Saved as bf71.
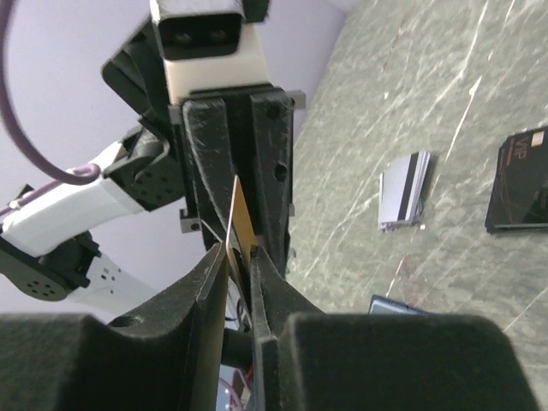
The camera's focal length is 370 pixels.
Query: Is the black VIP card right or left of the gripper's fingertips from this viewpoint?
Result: right
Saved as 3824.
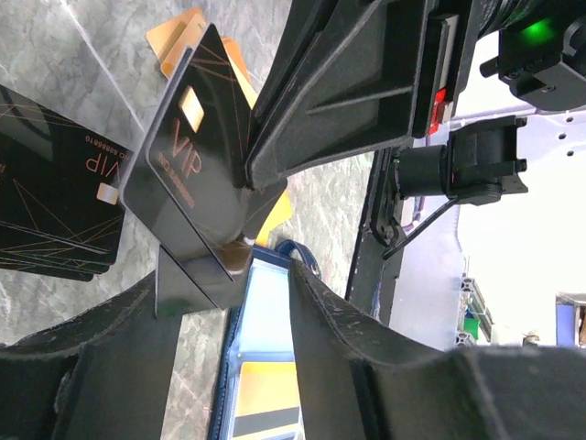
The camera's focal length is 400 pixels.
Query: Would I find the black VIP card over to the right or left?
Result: left
